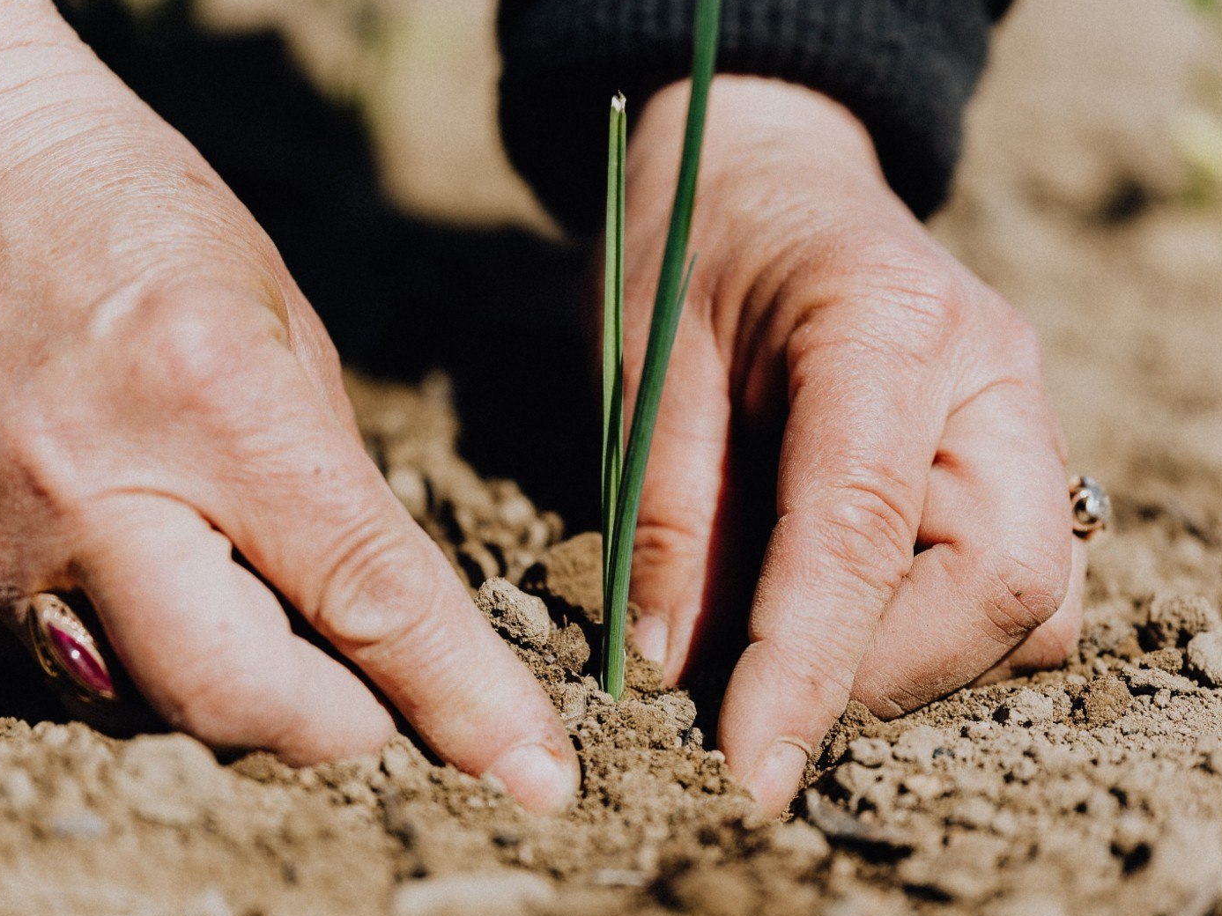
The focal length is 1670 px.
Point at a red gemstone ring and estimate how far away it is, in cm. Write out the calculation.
Position in the image: (69, 650)
Edges: (33, 598), (107, 704)
Size in the image = sqrt((107 - 33)**2 + (704 - 598)**2) = 129 px
Real size ~ 2.0 cm
Distance = focal length * real size / size in the image = 1670 * 2.0 / 129 = 25.9 cm
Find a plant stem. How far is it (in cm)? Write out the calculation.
Position in the image: (613, 344)
Edges: (613, 645), (618, 95)
Size in the image = sqrt((618 - 613)**2 + (645 - 95)**2) = 550 px
Real size ~ 9.2 cm
Distance = focal length * real size / size in the image = 1670 * 9.2 / 550 = 27.9 cm
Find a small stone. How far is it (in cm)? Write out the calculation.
Position in the image: (471, 895)
Edges: (394, 902), (554, 888)
Size in the image = sqrt((554 - 394)**2 + (902 - 888)**2) = 161 px
Real size ~ 2.3 cm
Distance = focal length * real size / size in the image = 1670 * 2.3 / 161 = 23.9 cm
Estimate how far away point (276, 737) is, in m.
0.26
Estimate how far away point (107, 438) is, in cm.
26.1
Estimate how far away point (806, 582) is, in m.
0.29
